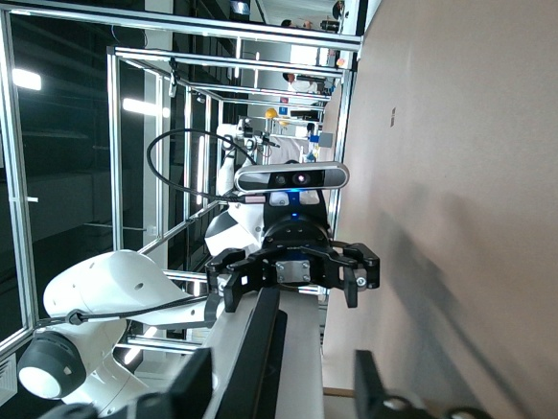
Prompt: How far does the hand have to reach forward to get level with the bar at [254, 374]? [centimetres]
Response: 1.0 cm

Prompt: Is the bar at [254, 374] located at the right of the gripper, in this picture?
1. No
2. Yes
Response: 1

